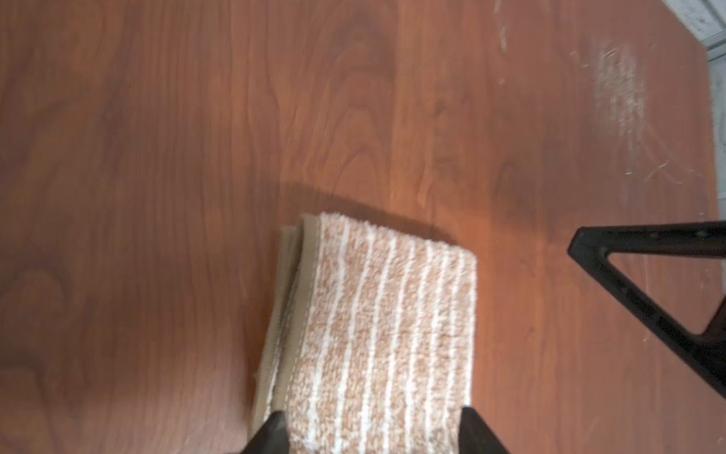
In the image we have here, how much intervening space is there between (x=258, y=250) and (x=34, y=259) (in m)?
0.079

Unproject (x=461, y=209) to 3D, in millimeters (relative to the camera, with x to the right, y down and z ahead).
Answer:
(69, -11, 213)

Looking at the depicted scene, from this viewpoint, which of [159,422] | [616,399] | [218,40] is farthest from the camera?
[616,399]

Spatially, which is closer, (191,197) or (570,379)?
(191,197)

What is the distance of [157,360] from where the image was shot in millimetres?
133

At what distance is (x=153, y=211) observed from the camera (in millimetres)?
138

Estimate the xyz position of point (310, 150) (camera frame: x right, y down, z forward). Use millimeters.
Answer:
(-28, -38, 171)

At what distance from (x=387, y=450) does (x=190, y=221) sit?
143 millimetres

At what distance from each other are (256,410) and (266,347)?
26 millimetres

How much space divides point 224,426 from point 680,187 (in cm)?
53.4

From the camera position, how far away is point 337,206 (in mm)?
174

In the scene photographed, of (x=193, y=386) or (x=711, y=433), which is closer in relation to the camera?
(x=193, y=386)

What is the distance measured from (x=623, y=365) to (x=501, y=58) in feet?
0.954

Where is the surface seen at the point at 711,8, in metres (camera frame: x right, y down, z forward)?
(0.515, -0.303, 0.444)

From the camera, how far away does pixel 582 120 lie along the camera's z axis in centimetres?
29.0

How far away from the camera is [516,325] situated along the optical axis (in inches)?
8.86

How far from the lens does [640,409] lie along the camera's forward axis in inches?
11.37

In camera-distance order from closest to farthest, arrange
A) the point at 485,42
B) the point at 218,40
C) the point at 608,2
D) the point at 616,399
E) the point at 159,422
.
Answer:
the point at 159,422 < the point at 218,40 < the point at 485,42 < the point at 616,399 < the point at 608,2

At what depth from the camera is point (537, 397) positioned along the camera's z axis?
0.748ft

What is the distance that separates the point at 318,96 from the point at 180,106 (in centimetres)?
6.7

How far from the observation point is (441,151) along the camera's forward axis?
21.1 cm

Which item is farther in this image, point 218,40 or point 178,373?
point 218,40

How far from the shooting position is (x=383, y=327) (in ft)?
0.527
